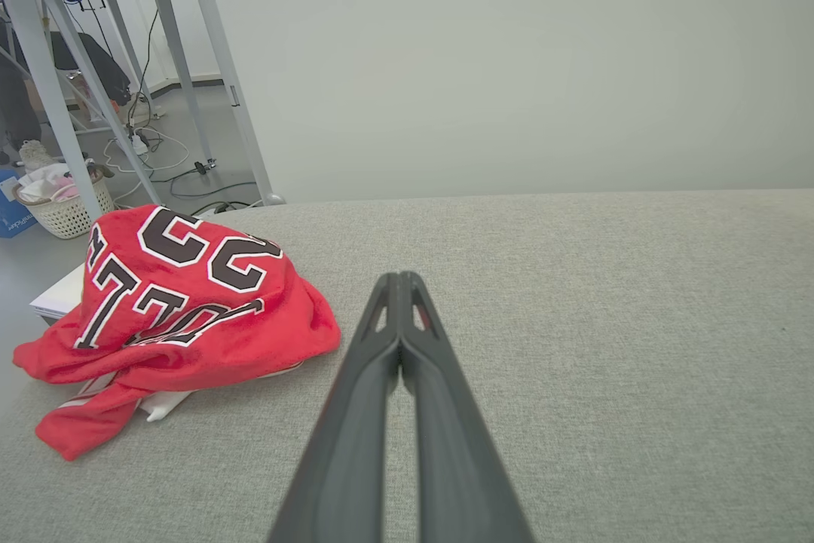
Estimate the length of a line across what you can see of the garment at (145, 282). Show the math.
Physical span ~ 12.9 cm
Edges: (116, 211), (191, 390)
Span in the image = sqrt((191 - 116)**2 + (390 - 211)**2) = 194 px
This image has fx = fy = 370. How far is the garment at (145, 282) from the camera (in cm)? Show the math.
Distance = focal length * physical span / span in the image = 370 * 12.9 / 194 = 24.6 cm
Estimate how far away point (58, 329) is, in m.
0.241
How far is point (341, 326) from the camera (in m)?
0.292
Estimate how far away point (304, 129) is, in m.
0.662
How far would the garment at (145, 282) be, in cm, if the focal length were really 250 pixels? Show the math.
Distance = focal length * physical span / span in the image = 250 * 12.9 / 194 = 16.6 cm
